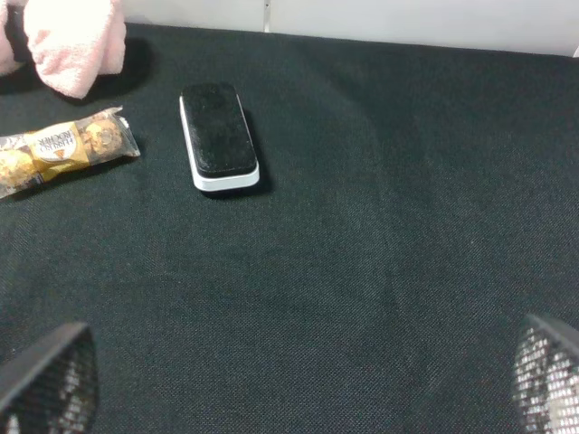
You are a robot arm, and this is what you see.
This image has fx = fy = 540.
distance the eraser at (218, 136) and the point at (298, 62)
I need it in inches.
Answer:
7.1
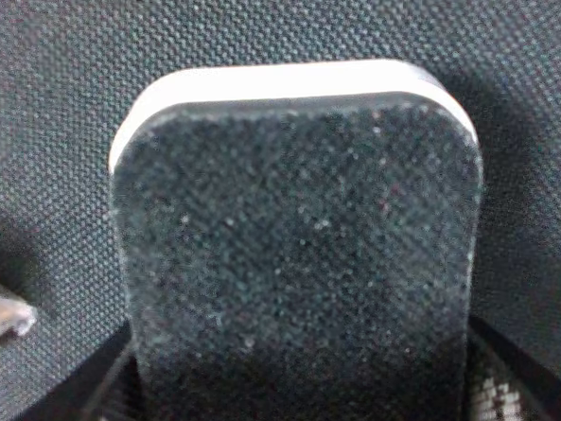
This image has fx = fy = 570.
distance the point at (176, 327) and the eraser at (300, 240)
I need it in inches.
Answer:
1.0
